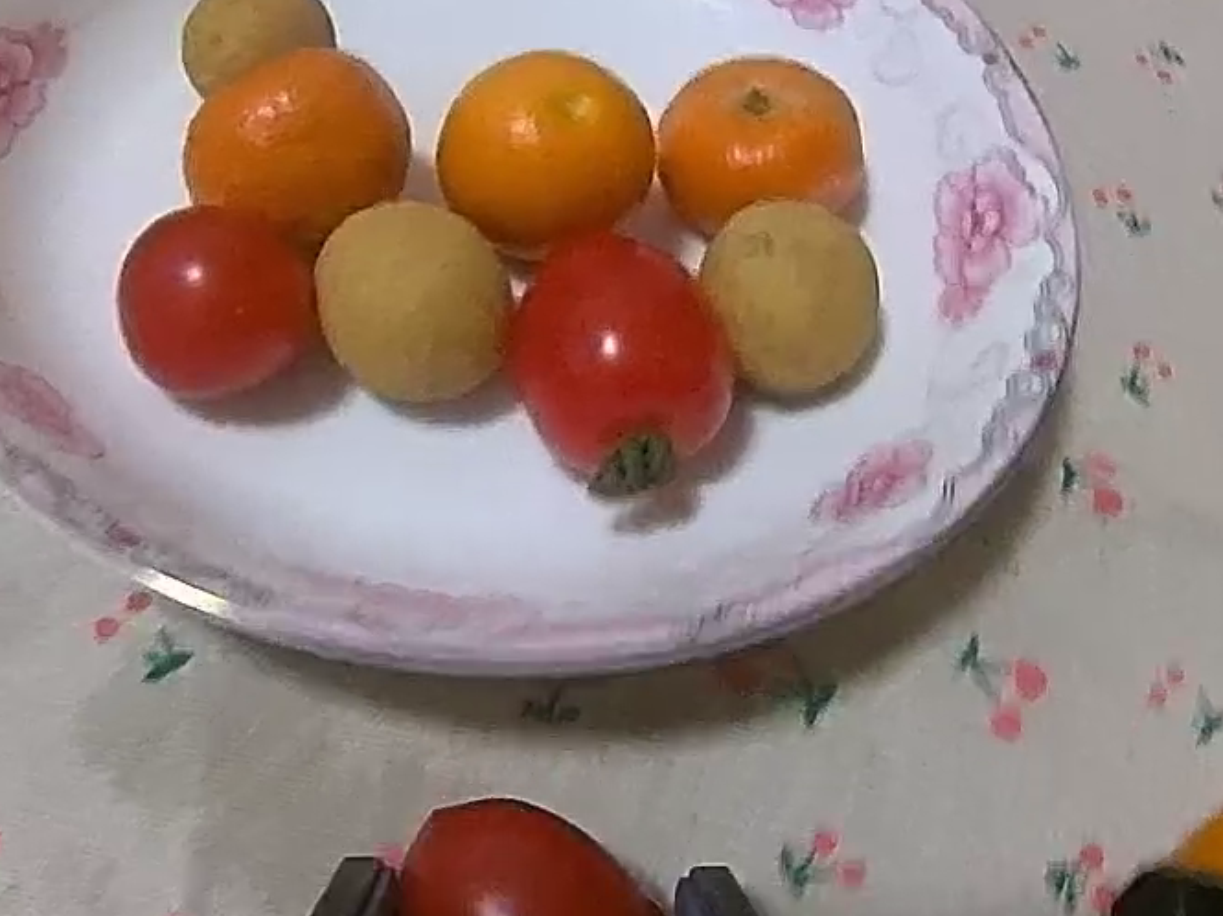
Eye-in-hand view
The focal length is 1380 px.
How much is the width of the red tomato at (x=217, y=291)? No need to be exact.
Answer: 0.03 meters
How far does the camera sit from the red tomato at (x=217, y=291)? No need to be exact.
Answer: 0.18 meters
